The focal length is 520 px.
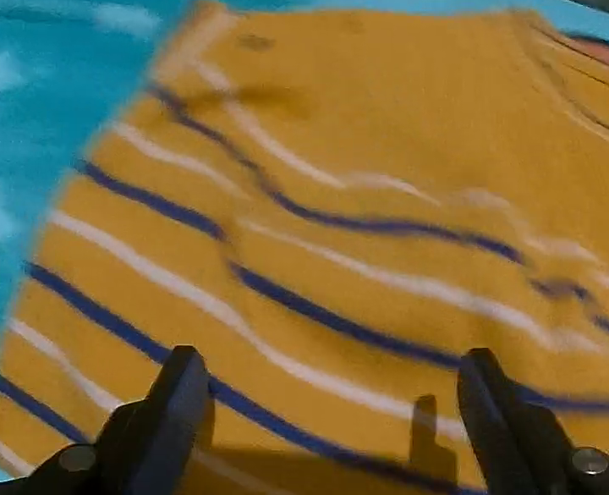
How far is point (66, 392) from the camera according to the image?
175 mm

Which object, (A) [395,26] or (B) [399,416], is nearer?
(B) [399,416]

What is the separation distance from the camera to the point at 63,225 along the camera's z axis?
198 millimetres

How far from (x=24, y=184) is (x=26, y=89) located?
0.08m

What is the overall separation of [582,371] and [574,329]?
0.02 m

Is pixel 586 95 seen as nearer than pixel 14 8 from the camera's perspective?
Yes

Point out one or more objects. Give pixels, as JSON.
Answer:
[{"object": "sweater", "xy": [450, 281]}]

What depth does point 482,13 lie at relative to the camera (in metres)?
0.27

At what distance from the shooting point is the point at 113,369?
17.6 centimetres

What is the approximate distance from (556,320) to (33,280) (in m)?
0.20

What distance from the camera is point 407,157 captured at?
0.681ft

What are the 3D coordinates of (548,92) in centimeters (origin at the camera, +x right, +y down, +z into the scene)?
(12.5, -7.8, 23.8)

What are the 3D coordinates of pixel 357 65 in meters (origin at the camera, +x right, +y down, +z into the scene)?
(0.025, -0.087, 0.239)

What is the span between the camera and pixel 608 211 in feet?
0.64

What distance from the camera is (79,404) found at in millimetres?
173

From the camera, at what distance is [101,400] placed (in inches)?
6.78

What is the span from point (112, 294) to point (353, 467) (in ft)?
0.35
